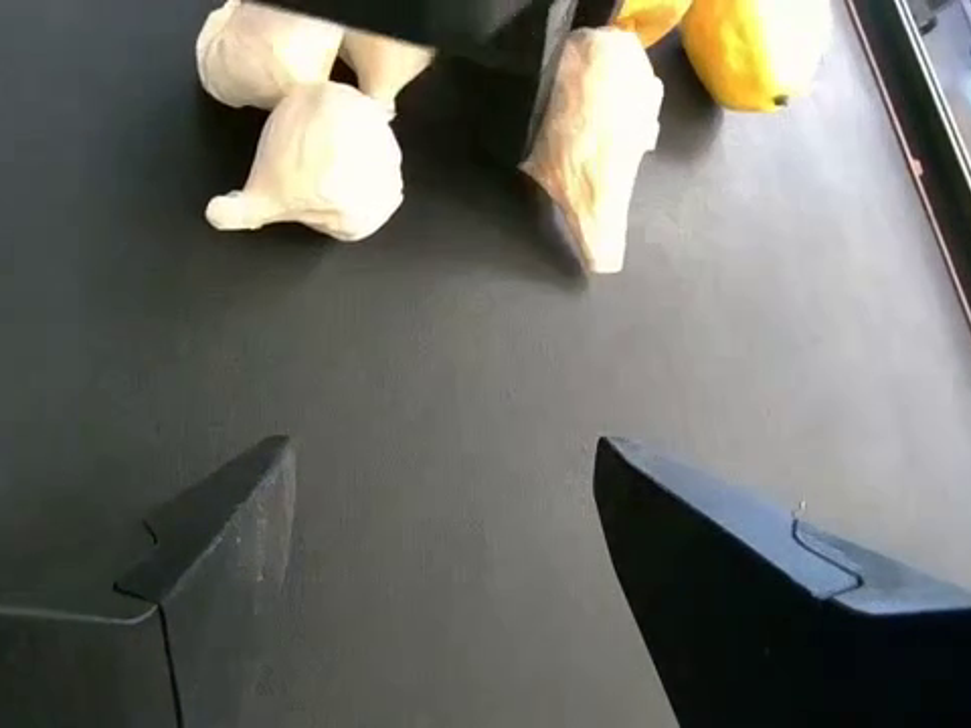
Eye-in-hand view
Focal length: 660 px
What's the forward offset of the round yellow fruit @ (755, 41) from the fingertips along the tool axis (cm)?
17.1
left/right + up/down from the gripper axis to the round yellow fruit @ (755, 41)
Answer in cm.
right 11.9 and up 8.3
